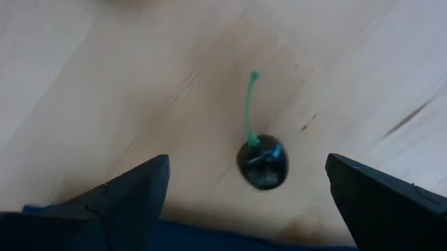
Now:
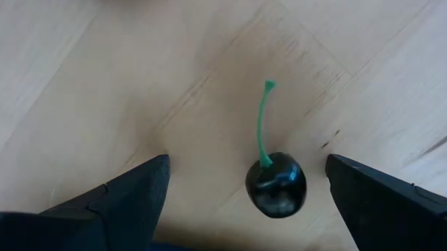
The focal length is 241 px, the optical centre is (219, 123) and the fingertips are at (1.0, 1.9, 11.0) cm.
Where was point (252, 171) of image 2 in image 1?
[242, 150]
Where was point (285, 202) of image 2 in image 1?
[270, 176]
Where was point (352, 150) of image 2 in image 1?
[328, 132]
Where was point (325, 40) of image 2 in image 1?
[300, 37]
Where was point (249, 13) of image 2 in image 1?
[236, 14]
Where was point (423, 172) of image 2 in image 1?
[387, 151]
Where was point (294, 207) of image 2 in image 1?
[278, 180]
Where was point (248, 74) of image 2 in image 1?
[236, 66]
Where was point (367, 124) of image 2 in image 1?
[339, 109]
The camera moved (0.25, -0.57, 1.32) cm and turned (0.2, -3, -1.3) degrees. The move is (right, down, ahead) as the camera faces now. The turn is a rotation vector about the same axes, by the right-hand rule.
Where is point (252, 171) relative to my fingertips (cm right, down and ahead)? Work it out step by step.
Match in image 1: (242, 150)
Lens distortion: small
With the camera's turn undone = (242, 150) rotated by (-0.2, 3, 1.3) degrees = (254, 152)
Parallax in y = 152 - 171 = -19 px
Pixels from centre = 152 - 123 = 29 px
Depth = (focal length * move down - pixels from centre * move ahead) / parallax = (241 * (-0.57) - 29 * 1.32) / (-19) = (-137.37 - 38.28) / (-19) = -175.65 / (-19) = 9.2 cm
Right of the camera = (x - centre x) * depth / focal length = (252 - 219) * 9.2 / 241 = 1.3 cm
Down from the camera = (y - centre y) * depth / focal length = (171 - 123) * 9.2 / 241 = 1.8 cm
From the fingertips = (right, down, depth) - fingertips = (1.3, 1.8, 9.2) - (1.0, 1.9, 11.0) = (0.3, -0.1, -1.8) cm
If I closed now, would that point be between the fingertips? yes
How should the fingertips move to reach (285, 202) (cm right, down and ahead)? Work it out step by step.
Match in image 1: (270, 176)
Lens distortion: small
With the camera's turn undone = (270, 176) rotated by (-0.2, 3, 1.3) degrees = (282, 179)
Parallax in y = 179 - 202 = -23 px
Pixels from centre = 179 - 123 = 56 px
Depth = (focal length * move down - pixels from centre * move ahead) / parallax = (241 * (-0.57) - 56 * 1.32) / (-23) = (-137.37 - 73.92) / (-23) = -211.29 / (-23) = 9.2 cm
Right of the camera = (x - centre x) * depth / focal length = (285 - 219) * 9.2 / 241 = 2.5 cm
Down from the camera = (y - centre y) * depth / focal length = (202 - 123) * 9.2 / 241 = 3.0 cm
From the fingertips = (right, down, depth) - fingertips = (2.5, 3.0, 9.2) - (1.0, 1.9, 11.0) = (1.5, 1.1, -1.8) cm
If I closed now, would that point be between the fingertips? yes
